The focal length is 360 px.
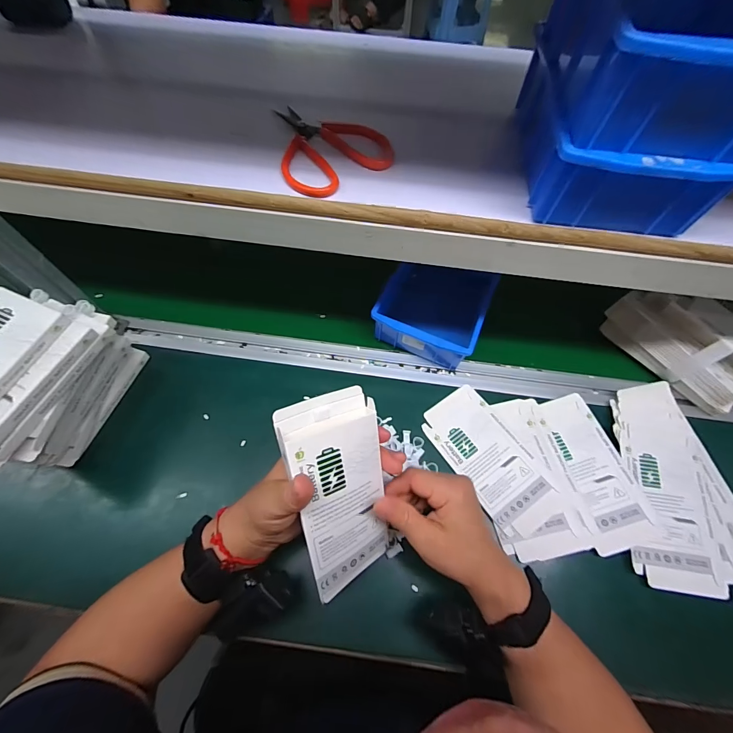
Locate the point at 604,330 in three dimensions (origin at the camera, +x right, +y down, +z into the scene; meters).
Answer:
(0.337, -0.051, 0.505)

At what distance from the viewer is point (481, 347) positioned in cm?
67.3

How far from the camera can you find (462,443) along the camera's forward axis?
0.430m

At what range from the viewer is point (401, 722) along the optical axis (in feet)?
1.722

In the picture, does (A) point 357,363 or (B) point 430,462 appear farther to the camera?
(A) point 357,363

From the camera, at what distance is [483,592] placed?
0.929 feet

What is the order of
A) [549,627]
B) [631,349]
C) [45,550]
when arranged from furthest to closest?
1. [631,349]
2. [45,550]
3. [549,627]

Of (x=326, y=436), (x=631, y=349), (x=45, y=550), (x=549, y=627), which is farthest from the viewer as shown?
(x=631, y=349)

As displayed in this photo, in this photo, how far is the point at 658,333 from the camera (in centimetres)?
45.8

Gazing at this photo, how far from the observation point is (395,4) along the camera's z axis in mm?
1982

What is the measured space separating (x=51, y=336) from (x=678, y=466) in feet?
2.178

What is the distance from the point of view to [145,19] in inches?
16.99

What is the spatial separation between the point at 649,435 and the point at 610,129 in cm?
36.0

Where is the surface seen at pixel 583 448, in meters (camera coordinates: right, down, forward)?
(0.260, 0.098, 0.427)

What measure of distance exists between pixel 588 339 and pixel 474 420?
25.2 cm

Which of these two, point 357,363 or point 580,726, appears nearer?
point 580,726

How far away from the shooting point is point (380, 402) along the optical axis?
462mm

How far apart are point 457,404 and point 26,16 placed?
0.671 m

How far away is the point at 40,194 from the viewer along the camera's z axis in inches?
14.55

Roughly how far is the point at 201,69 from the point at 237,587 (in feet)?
1.984

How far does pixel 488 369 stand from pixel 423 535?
10.82 inches

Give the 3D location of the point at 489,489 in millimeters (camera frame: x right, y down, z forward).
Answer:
(140, 140, 406)

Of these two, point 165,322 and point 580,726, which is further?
point 165,322
